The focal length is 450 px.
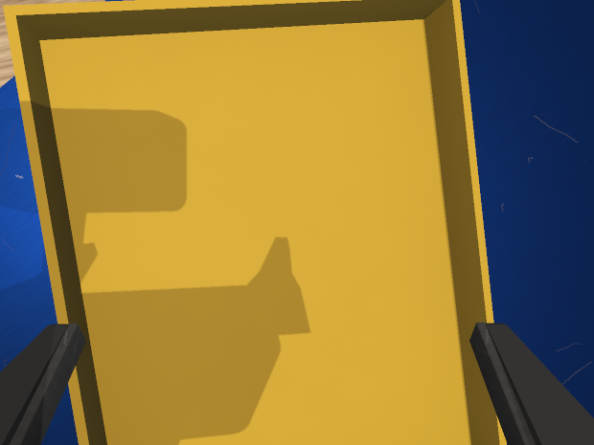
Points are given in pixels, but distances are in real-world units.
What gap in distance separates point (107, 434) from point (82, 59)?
18.1cm

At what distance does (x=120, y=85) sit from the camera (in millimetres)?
215

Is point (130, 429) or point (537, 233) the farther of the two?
point (537, 233)

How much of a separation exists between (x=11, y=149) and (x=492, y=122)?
0.25 m

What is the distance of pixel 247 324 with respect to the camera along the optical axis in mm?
232

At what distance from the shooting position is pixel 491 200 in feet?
0.87

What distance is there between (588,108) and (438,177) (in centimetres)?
11.2

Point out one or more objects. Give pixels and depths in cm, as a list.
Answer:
- tray (262, 221): 23.2 cm

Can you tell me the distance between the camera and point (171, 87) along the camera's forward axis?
0.22 m

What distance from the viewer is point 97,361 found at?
0.712 ft

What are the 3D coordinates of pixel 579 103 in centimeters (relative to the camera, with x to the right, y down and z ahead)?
(17.2, -7.2, 27.5)

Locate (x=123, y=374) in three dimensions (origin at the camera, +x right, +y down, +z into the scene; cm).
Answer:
(-8.5, 7.5, 22.0)

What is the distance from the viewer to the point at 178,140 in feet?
0.73

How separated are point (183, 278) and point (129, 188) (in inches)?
2.03

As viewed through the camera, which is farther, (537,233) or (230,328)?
(537,233)

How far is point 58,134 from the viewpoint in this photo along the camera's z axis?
210 mm

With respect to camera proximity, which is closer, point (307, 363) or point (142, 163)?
point (142, 163)

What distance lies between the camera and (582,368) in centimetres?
28.2
